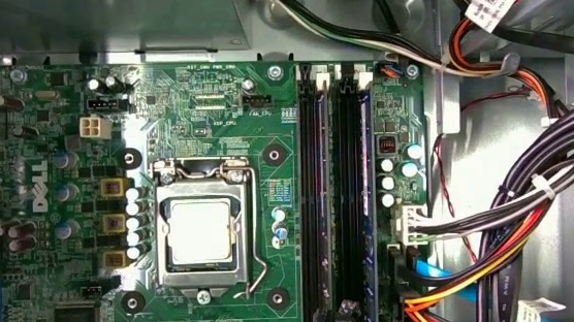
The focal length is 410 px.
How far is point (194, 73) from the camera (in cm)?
21.4
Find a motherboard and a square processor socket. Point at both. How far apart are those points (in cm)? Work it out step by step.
Motherboard: at (177, 210), depth ≈ 20.8 cm
Square processor socket: at (209, 246), depth ≈ 20.9 cm
Difference across the image ≈ 2.5 cm
Depth difference = 20.9 − 20.8 = 0.1 cm
Total distance = √(difference across the image² + depth difference²) = √(2.5² + 0.1²) = 2.5 cm
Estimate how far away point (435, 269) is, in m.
0.193
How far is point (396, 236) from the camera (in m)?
0.211
